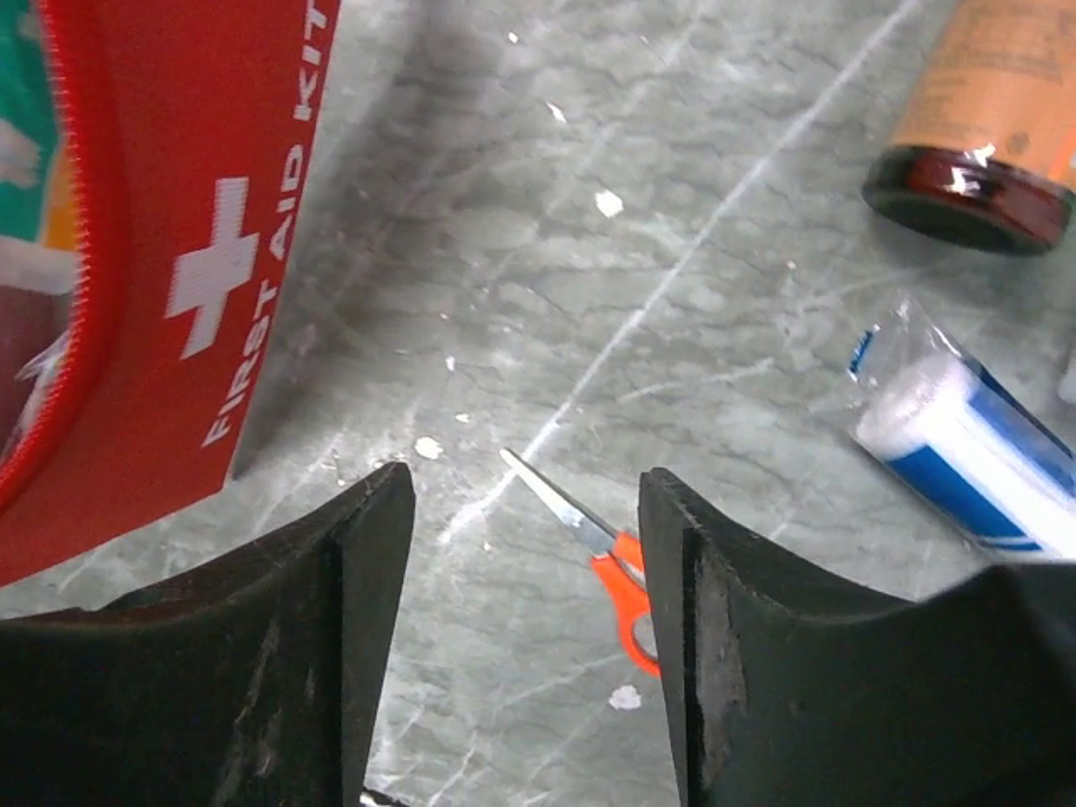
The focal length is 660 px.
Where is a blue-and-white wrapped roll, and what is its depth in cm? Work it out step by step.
Location: (959, 437)
Endpoints: (917, 495), (1011, 398)
Size in the image = √((1011 - 917)² + (495 - 398)²) = 135 px
True size ≈ 3.3 cm
Depth = focal length × true size / size in the image = 660 × 3.3 / 135 = 16.1 cm
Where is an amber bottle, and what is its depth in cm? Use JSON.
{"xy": [984, 135], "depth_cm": 13.9}
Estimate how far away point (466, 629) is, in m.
0.225
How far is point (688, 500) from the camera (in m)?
0.119
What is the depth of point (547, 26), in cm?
18.7
